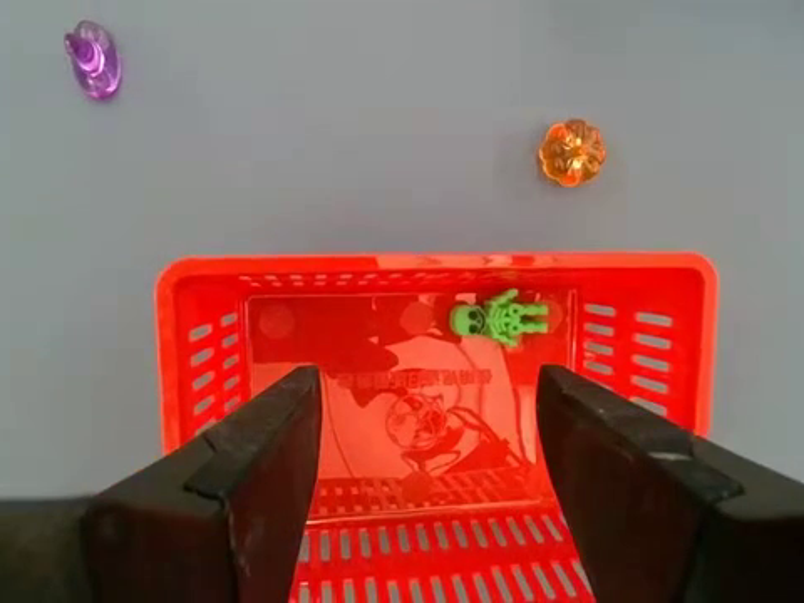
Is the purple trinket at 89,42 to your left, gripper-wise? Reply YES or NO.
YES.
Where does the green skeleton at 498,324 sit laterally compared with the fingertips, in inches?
Right by 1.2 in.
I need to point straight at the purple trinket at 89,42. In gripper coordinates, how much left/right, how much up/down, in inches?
Left by 4.2 in / up by 2.9 in.
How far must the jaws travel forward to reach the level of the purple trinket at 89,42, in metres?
Roughly 0.097 m.
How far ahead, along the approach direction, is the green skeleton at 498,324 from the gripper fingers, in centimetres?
Roughly 8.2 cm.
